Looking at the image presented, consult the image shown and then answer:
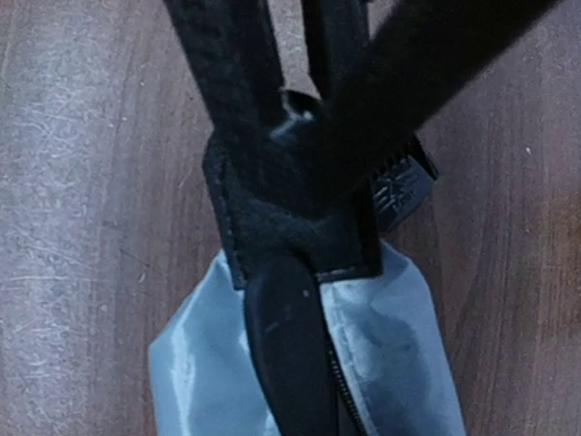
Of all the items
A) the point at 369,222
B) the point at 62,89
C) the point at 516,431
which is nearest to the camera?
the point at 369,222

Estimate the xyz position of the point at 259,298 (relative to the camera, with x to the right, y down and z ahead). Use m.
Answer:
(-0.005, 0.013, 0.073)

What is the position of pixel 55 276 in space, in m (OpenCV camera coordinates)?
(-0.094, 0.022, 0.161)

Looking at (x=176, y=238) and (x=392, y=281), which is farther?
(x=176, y=238)

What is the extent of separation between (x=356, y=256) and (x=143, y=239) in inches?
4.44

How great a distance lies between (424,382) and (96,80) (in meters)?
0.168

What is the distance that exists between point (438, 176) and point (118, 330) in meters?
0.153

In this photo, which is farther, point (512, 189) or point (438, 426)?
point (512, 189)

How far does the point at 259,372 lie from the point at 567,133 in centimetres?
22.9

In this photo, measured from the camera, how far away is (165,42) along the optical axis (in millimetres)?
179

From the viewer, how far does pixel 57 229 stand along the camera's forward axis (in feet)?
0.534

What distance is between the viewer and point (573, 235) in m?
0.210

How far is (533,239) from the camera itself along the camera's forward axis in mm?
204

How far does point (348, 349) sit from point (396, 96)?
0.055 metres

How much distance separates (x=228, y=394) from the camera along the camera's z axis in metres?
0.083

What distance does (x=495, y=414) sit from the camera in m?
0.190

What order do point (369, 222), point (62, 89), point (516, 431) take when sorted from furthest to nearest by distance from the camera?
point (516, 431), point (62, 89), point (369, 222)

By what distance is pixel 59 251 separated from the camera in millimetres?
162

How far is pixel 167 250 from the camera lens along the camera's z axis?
0.170 metres

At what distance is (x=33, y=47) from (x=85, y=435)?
0.167 meters

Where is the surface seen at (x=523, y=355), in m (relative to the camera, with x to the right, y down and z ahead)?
(0.118, 0.069, 0.197)

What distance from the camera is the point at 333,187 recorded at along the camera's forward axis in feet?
0.203
